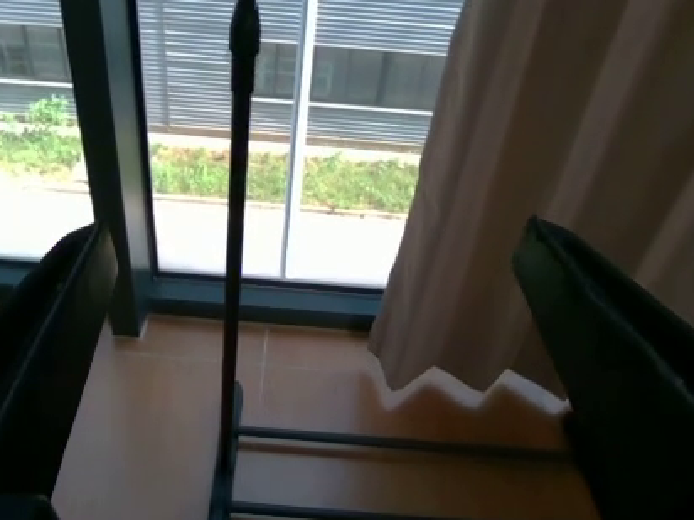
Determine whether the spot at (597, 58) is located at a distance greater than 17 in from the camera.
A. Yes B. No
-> A. Yes
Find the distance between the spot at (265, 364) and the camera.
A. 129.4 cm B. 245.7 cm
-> A. 129.4 cm
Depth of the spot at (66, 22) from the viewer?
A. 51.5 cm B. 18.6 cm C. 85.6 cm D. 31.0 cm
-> C. 85.6 cm
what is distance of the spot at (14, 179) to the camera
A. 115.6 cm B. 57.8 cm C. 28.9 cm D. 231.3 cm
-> A. 115.6 cm
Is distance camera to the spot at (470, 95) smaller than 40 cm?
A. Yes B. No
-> B. No
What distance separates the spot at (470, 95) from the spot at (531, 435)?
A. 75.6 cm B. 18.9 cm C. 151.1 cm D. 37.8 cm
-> A. 75.6 cm
